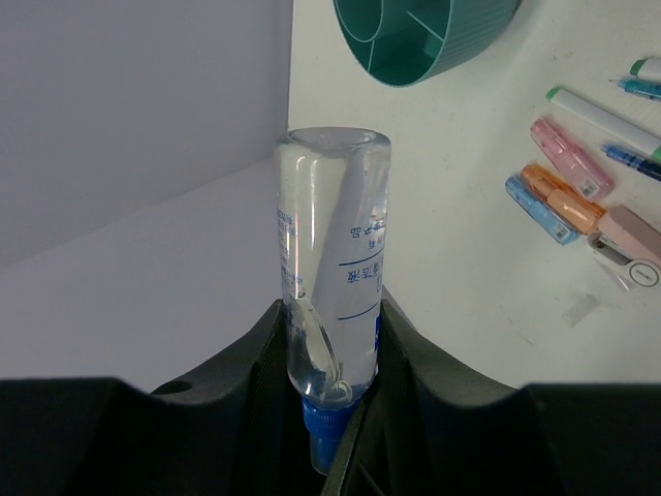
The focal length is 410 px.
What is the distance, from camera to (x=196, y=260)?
2.721 ft

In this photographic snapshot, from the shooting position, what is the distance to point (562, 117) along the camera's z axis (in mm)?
339

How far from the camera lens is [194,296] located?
0.797 meters

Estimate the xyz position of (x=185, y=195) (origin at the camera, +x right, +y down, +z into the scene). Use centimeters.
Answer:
(-33.8, -12.9, 89.2)

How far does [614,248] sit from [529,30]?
0.192 m

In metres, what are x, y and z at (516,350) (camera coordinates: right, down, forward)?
(0.240, 0.130, 0.543)

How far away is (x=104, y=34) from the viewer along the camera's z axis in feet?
1.734

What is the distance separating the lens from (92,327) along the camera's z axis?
2.439 ft

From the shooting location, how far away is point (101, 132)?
64.3 centimetres

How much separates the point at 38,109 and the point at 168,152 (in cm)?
22.9

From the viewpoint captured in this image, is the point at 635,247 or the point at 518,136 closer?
the point at 635,247

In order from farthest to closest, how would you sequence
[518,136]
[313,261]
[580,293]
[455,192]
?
[455,192] → [580,293] → [518,136] → [313,261]

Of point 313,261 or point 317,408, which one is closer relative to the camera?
point 313,261

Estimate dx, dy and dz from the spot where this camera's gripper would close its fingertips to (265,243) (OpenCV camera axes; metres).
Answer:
(-0.154, -0.041, 0.718)

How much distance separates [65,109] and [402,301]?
2.054ft

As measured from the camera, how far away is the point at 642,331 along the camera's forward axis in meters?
0.369

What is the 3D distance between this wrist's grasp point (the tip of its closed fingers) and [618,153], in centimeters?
28.5

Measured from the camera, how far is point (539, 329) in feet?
1.592

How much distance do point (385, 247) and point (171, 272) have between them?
1.409 ft

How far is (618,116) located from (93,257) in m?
0.866

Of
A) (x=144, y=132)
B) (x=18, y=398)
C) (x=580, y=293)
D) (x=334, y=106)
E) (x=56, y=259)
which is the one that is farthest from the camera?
(x=56, y=259)

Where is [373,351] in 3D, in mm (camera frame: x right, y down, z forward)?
(9, 26, 108)

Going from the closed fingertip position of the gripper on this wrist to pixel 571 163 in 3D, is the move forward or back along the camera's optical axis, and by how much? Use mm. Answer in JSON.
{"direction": "forward", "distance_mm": 189}

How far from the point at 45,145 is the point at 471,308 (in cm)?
67.8

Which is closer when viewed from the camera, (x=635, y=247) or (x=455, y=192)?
(x=635, y=247)

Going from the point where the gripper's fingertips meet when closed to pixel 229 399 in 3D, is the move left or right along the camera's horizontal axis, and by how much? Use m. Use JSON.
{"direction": "left", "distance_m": 0.017}

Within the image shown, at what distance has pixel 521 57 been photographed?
1.133ft
